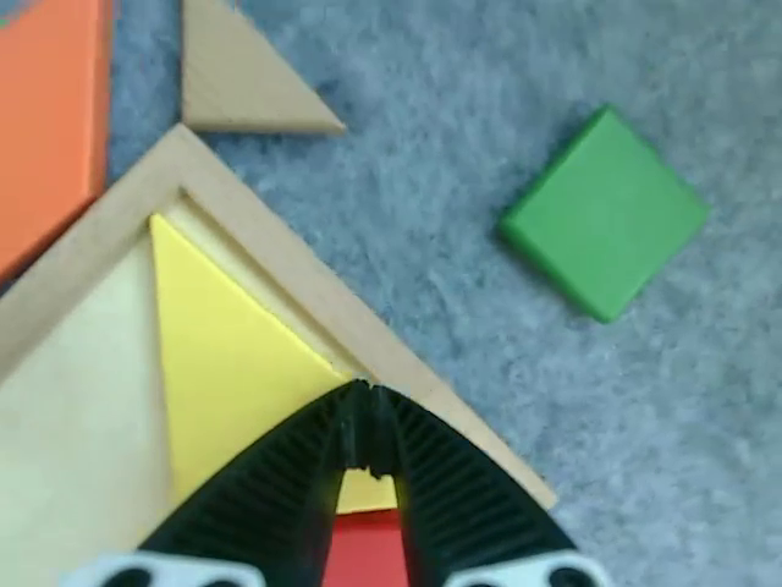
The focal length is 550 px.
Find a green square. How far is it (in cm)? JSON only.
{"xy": [605, 229], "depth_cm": 12.3}
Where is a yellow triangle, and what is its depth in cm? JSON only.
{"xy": [233, 355], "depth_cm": 11.7}
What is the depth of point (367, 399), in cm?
11.3
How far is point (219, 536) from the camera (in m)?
0.079
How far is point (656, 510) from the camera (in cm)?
14.1
